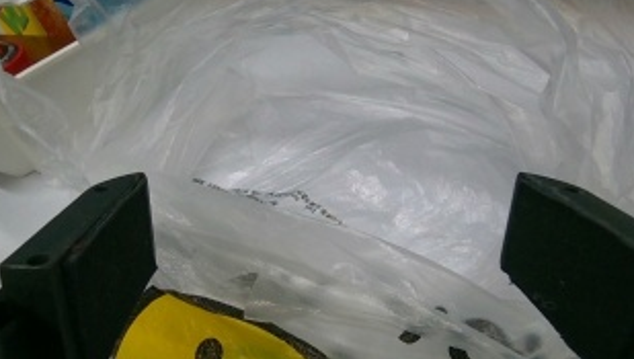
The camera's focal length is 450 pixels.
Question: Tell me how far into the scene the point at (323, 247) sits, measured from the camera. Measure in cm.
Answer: I'd estimate 16.2 cm.

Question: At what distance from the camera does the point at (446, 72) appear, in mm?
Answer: The point at (446, 72) sits about 284 mm away.

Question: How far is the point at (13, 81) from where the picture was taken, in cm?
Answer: I'd estimate 21.8 cm.

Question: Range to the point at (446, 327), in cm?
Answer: Approximately 14.3 cm.

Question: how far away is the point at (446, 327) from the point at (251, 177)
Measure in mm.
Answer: About 167 mm, straight-line.

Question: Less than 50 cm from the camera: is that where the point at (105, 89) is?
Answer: yep

